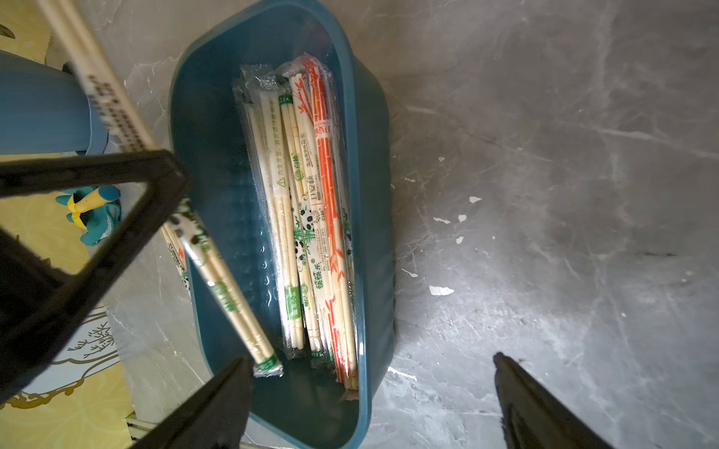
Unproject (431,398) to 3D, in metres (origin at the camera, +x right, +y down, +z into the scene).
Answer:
(0.050, 0.119, 0.186)

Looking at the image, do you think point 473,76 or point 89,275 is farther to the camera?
point 473,76

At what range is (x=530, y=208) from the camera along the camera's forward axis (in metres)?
0.140

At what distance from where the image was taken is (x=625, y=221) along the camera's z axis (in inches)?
4.82

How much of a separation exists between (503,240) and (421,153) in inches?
2.78

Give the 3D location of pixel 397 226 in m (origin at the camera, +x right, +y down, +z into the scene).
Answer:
(0.025, 0.001, 0.180)

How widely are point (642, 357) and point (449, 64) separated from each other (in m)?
0.177

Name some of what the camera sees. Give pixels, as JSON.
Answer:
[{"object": "storage box", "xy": [373, 195]}]

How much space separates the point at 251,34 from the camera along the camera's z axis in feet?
0.489

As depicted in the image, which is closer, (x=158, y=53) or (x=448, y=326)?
(x=448, y=326)

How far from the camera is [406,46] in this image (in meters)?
0.161

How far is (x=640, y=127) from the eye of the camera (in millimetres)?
116

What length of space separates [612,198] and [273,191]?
0.210 m

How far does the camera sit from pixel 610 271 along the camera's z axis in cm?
12.7

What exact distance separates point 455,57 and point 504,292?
13.4cm

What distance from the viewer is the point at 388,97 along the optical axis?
0.561 feet

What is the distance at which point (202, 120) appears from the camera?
0.195 m

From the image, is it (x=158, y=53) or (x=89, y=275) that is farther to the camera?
(x=158, y=53)
